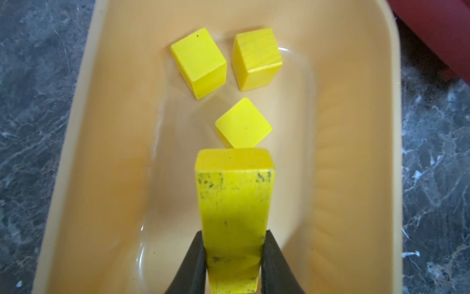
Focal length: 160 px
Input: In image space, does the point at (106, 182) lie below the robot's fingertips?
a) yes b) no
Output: b)
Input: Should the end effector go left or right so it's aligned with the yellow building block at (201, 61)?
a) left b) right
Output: a)
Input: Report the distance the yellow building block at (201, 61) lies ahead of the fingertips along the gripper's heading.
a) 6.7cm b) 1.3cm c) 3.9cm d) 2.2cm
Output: a)
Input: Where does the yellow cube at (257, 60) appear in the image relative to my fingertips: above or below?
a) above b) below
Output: a)
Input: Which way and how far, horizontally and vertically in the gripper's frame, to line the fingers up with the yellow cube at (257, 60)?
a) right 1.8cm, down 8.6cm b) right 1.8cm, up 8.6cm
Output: b)
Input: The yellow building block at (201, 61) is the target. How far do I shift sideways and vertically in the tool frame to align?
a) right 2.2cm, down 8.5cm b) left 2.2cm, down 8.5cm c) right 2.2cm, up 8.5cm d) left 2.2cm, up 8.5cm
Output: d)
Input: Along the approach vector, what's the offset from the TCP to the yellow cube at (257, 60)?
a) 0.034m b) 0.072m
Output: b)
